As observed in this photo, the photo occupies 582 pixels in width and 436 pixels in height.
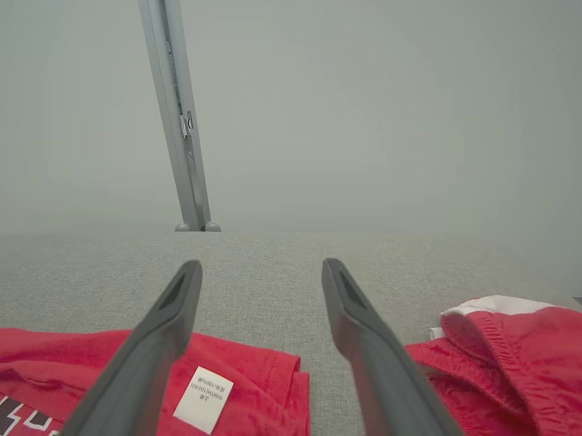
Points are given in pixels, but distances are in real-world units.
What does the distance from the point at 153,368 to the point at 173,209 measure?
711mm

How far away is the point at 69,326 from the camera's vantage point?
0.241 meters

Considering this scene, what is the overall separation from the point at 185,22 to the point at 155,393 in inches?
26.28

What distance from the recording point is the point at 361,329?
77 millimetres

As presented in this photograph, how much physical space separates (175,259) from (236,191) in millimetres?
371

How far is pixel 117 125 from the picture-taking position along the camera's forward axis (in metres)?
0.636

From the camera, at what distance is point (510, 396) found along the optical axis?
0.172 metres

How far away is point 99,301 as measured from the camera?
275 millimetres

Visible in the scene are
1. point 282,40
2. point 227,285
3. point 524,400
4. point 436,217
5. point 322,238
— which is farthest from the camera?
point 436,217

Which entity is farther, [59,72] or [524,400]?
[59,72]

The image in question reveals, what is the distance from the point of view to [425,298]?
0.991 ft

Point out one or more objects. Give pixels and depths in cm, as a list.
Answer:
- bunched red cloth (525, 356): 18.9 cm

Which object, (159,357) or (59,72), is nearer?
(159,357)

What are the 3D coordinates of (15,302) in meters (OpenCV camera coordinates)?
(-0.283, 0.086, 0.268)

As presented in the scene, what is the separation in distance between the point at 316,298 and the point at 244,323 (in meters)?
0.077

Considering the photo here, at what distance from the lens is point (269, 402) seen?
17.2 cm

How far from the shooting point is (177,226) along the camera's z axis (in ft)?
2.427

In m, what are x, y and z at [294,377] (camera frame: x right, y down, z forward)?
(0.002, 0.108, 0.195)
